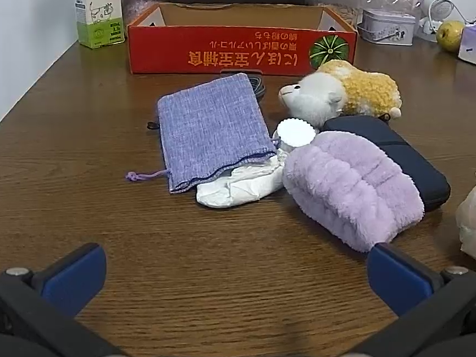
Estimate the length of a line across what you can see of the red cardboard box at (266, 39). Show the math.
Actual size ≈ 31.7 cm
Opposite edges: (128, 37), (355, 41)
Size in pixels = √((355 - 128)² + (41 - 37)²) = 227 px
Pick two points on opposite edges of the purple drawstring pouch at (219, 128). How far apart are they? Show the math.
Actual size ≈ 9.4 cm
Opposite edges: (162, 148), (261, 114)
Size in pixels = √((261 - 162)² + (148 - 114)²) = 105 px
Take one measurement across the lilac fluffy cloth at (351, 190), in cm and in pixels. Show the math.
Actual size ≈ 6.5 cm
Opposite edges: (318, 223), (386, 156)
Size in pixels = √((386 - 318)² + (223 - 156)²) = 95 px
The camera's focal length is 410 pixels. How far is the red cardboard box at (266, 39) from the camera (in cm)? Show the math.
Distance from the camera = focal length × actual size / size in pixels = 410 × 31.7 / 227 = 57.3 cm
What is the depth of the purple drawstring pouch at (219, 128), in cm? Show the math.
Distance from the camera = focal length × actual size / size in pixels = 410 × 9.4 / 105 = 36.7 cm
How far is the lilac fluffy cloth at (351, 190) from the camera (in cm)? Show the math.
Distance from the camera = focal length × actual size / size in pixels = 410 × 6.5 / 95 = 28.1 cm
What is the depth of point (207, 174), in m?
0.312
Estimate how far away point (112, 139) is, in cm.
39.4
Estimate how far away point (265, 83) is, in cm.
54.5
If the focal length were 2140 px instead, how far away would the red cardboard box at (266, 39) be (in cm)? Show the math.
Distance from the camera = focal length × actual size / size in pixels = 2140 × 31.7 / 227 = 298.8 cm
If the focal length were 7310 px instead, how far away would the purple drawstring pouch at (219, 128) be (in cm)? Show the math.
Distance from the camera = focal length × actual size / size in pixels = 7310 × 9.4 / 105 = 654.4 cm
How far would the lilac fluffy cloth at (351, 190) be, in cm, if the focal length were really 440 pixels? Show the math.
Distance from the camera = focal length × actual size / size in pixels = 440 × 6.5 / 95 = 30.1 cm
